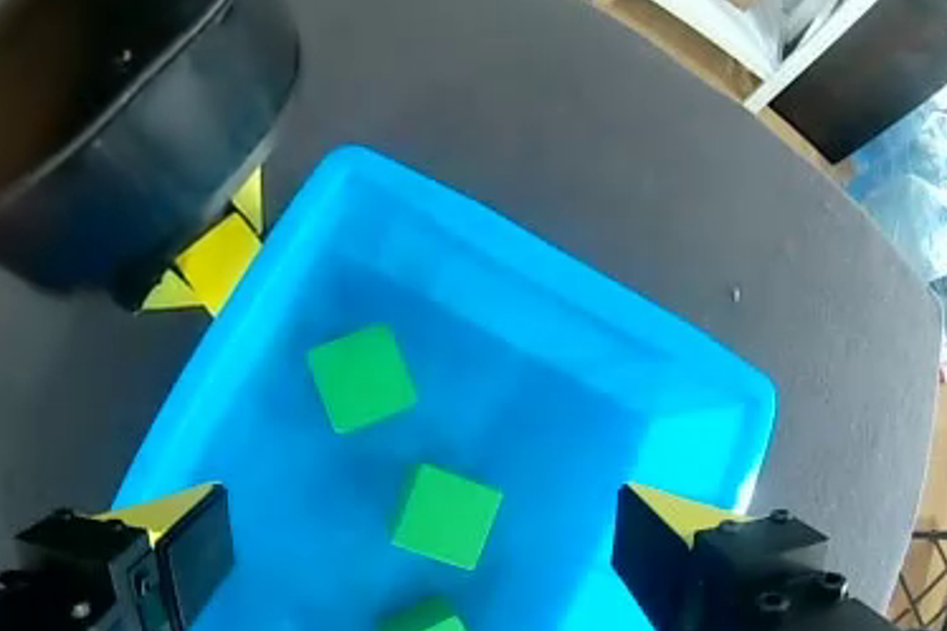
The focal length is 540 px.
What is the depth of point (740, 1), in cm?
112.4
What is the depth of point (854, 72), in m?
1.003
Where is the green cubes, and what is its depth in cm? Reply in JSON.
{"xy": [363, 378], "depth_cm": 17.2}
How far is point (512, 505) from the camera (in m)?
0.194
